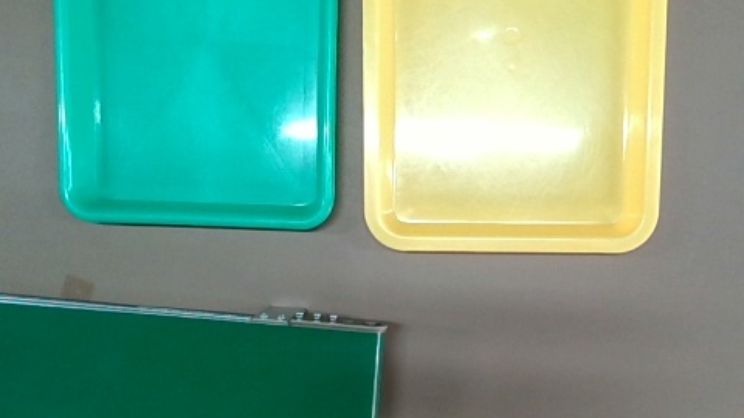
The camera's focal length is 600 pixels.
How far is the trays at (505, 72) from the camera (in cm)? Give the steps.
True size ~ 26.8 cm
Endpoints: (363, 72), (664, 72)
Size in the image = 664 - 363 = 301 px
Depth = focal length * true size / size in the image = 600 * 26.8 / 301 = 53.4 cm
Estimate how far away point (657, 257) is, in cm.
57.1
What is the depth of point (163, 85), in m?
0.560
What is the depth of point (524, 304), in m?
0.578
